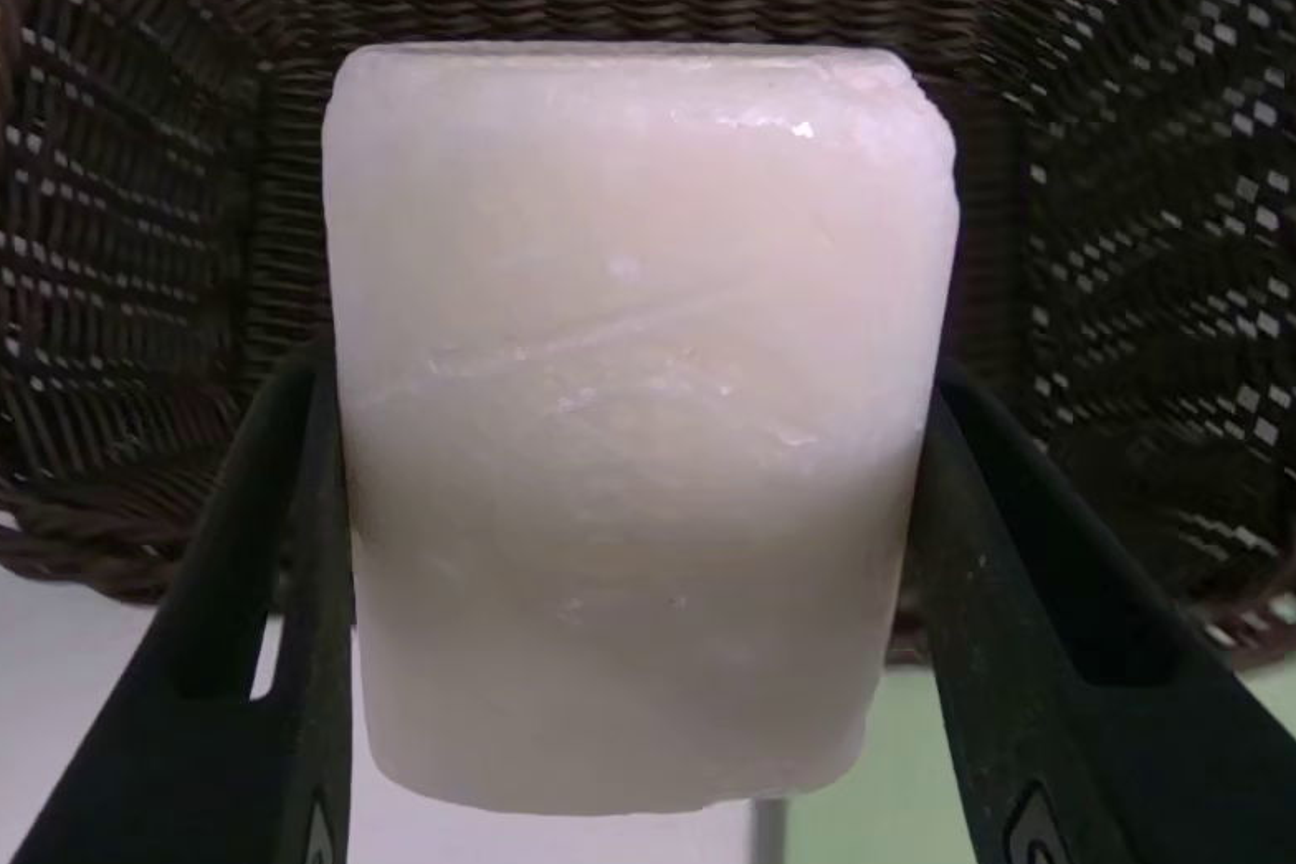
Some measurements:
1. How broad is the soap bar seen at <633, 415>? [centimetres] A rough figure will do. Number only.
6
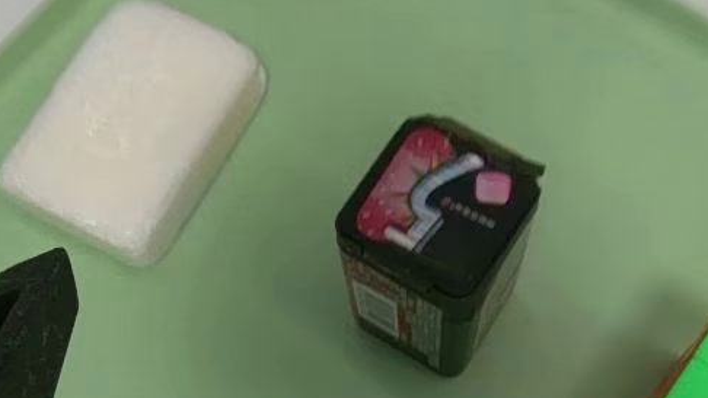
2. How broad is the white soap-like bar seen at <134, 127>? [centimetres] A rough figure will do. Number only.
6
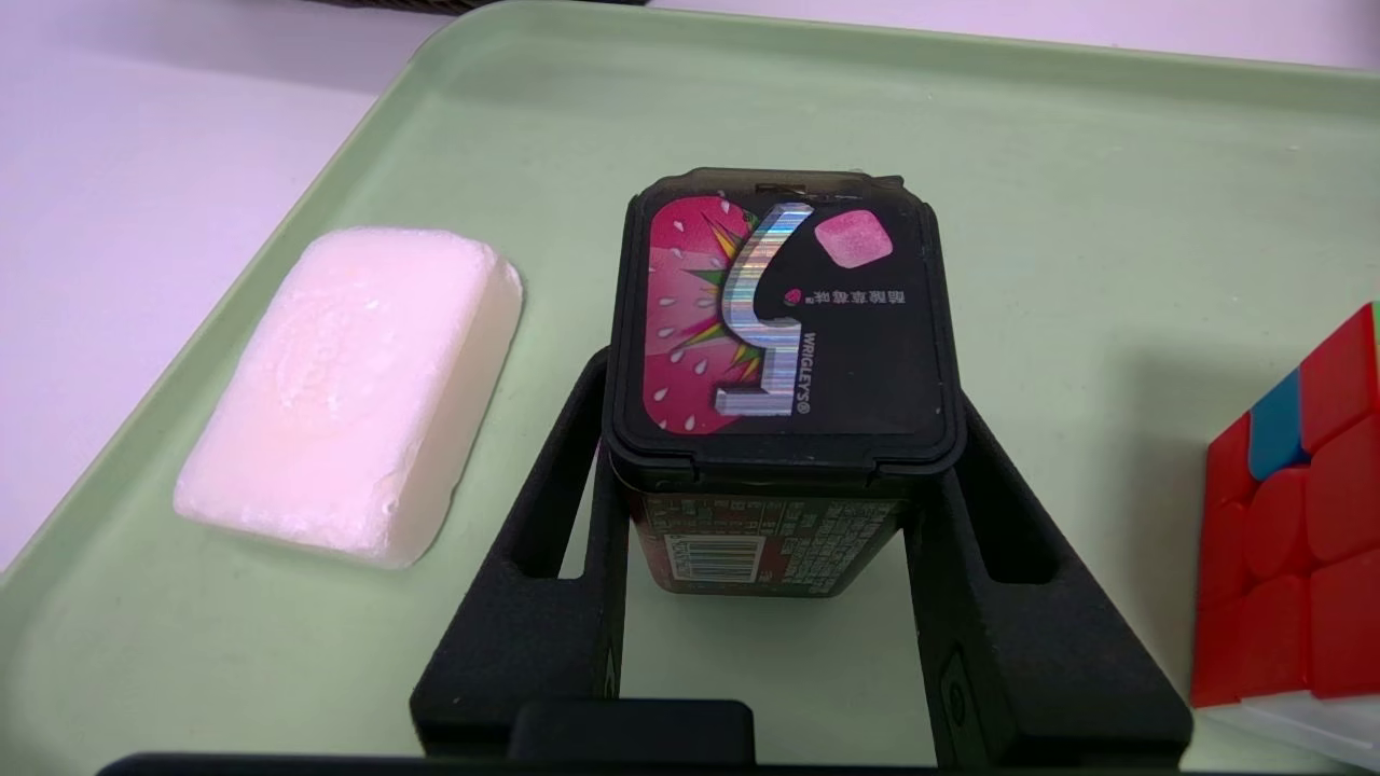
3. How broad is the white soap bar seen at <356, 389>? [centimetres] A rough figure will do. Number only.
6
